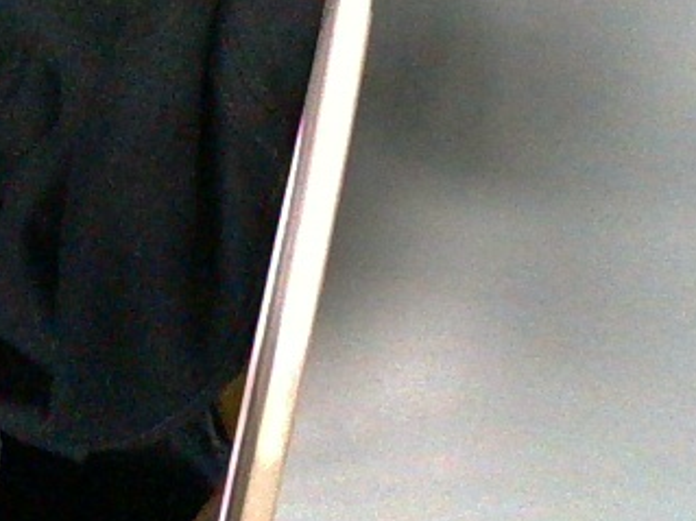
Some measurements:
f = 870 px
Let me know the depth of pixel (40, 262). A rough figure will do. It's 22cm away.
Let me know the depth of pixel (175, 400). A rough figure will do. It's 20cm away.
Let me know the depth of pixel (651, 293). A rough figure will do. It's 32cm away.
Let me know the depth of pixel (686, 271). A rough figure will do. It's 32cm away.
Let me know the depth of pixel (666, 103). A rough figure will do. It's 31cm away.
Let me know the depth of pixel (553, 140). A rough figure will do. It's 31cm away.
